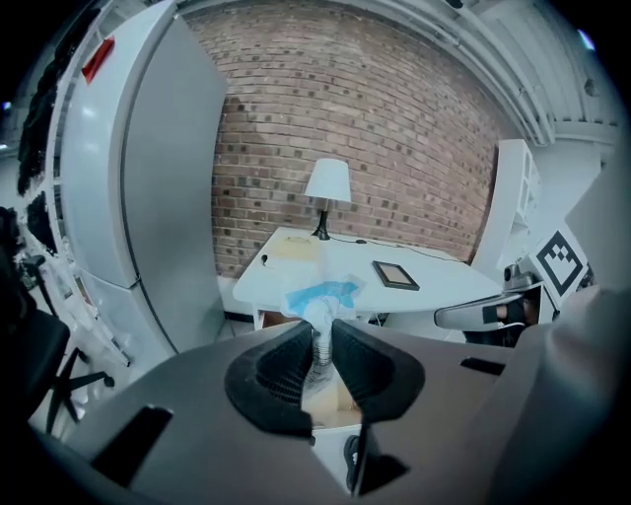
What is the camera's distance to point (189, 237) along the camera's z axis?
0.53 meters

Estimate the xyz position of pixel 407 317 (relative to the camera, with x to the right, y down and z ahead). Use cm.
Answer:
(57.9, 42.7, 82.7)

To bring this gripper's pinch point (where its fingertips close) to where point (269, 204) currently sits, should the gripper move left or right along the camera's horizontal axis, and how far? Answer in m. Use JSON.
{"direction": "left", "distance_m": 0.270}

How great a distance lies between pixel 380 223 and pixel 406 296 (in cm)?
62.1

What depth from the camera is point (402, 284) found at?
38.8cm

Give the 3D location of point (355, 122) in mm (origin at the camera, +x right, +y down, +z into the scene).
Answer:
(205, -697, 648)

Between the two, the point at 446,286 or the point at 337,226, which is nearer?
the point at 446,286

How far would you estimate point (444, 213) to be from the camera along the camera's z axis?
0.91 m

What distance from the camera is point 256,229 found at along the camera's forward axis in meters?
0.81

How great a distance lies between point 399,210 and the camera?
2.830 feet

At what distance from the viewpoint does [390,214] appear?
34.12 inches

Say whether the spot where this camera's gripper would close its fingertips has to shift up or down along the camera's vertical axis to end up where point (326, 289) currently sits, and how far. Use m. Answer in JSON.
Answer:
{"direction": "up", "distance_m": 0.024}

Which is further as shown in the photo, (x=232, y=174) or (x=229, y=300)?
(x=229, y=300)

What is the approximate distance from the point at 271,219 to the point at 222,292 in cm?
61.2

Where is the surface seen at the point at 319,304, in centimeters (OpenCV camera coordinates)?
(0.2, 3.8, 10.3)

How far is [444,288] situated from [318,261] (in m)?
0.46

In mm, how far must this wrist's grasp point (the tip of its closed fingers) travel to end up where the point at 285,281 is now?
251

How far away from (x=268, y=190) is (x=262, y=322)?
64.6 centimetres

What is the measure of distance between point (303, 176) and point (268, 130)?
30.6 cm

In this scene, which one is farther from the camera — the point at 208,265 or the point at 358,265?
the point at 208,265

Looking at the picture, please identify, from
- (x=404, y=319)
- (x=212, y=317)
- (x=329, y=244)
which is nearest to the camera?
(x=329, y=244)

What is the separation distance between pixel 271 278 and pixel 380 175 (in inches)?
31.98

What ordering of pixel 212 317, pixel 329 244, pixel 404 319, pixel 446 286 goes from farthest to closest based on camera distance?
pixel 404 319 → pixel 212 317 → pixel 329 244 → pixel 446 286

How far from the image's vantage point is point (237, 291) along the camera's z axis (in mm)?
280

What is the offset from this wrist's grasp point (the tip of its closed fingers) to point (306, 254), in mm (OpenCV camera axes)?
(-40, -42, 294)

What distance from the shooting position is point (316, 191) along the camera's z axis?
58.9cm

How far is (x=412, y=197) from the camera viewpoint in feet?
2.75
